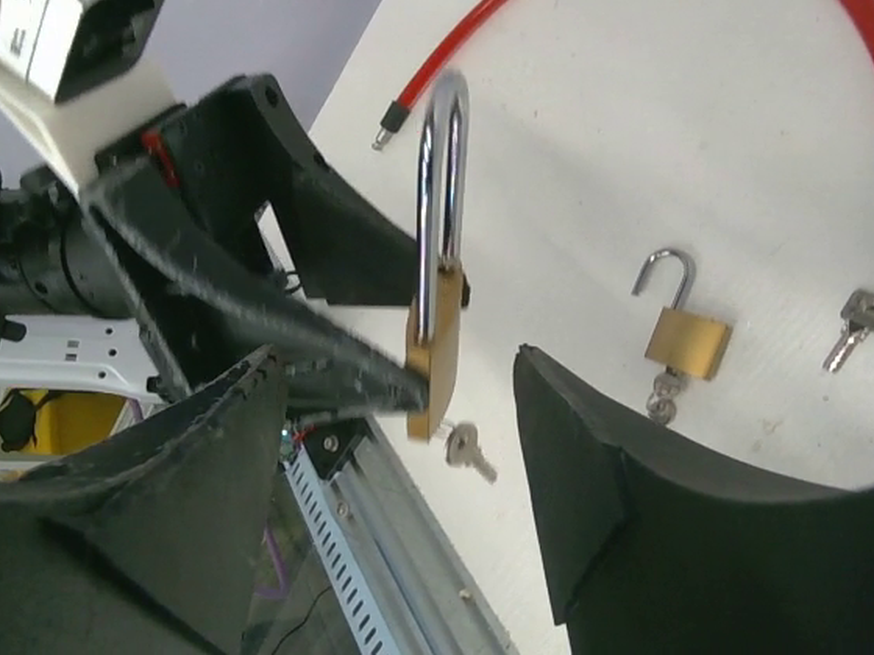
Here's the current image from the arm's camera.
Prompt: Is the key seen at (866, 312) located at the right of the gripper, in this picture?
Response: Yes.

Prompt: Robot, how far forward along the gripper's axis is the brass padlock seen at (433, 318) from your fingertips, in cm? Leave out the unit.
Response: 3.7

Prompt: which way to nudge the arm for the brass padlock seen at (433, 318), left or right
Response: right

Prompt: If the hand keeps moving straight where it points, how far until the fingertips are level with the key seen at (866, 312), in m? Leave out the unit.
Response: 0.086

